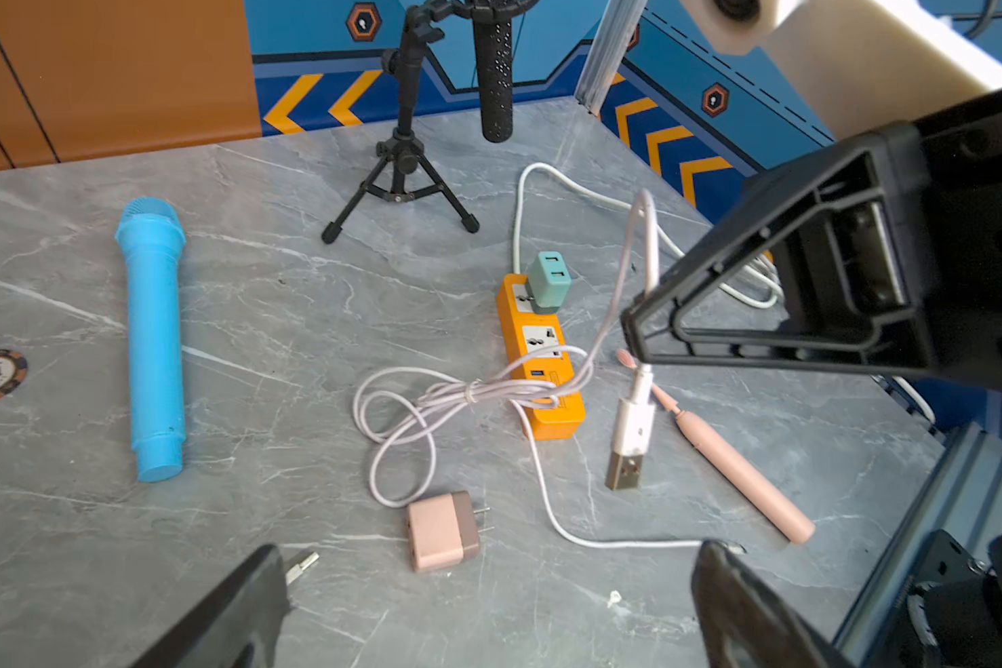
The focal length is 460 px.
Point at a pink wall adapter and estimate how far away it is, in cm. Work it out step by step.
Position in the image: (443, 534)
Edges: (409, 539), (476, 523)
Size in pixels = √((476 − 409)² + (539 − 523)²) = 69 px
Real size ≈ 4.7 cm
Depth = focal length × real size ÷ size in pixels = 460 × 4.7 ÷ 69 = 31.3 cm
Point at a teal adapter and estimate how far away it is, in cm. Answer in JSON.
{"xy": [548, 280], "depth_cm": 42.3}
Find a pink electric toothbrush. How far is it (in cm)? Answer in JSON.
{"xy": [735, 473], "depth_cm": 41.8}
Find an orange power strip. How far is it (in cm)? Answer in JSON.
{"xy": [538, 361], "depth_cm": 42.1}
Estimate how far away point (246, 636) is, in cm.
7.8
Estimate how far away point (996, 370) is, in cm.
11.4
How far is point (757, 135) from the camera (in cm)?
67.6
